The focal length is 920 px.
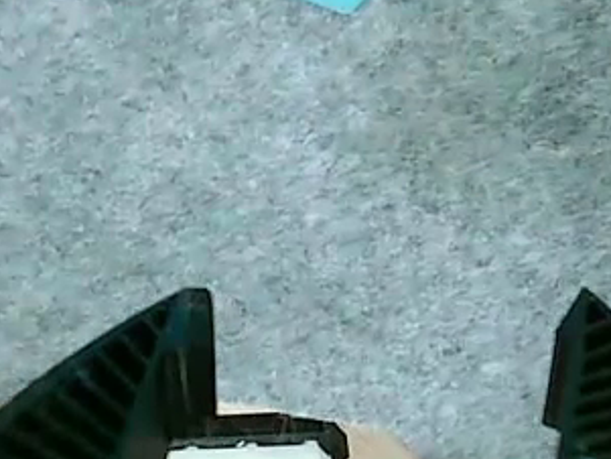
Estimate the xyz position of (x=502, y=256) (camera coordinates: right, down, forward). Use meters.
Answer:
(0.045, 0.006, 0.216)

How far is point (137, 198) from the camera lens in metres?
0.196

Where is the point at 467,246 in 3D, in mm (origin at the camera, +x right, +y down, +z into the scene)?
(37, 4, 213)

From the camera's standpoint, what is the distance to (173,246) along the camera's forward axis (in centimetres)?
20.6

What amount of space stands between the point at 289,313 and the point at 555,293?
6.3 centimetres

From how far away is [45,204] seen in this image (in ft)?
0.640

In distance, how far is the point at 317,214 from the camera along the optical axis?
0.667ft

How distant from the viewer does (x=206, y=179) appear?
0.639 ft

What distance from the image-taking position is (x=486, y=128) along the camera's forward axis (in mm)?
192

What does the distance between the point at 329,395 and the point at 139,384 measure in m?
0.137

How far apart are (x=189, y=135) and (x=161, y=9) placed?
29mm

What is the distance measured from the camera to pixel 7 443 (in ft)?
0.318

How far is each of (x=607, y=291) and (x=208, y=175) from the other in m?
0.101

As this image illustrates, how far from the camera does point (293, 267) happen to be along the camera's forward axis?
0.213 m

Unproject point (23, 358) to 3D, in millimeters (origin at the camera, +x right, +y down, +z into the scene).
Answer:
(-69, 32, 226)

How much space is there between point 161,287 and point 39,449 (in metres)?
0.119

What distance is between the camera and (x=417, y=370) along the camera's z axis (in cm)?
23.8
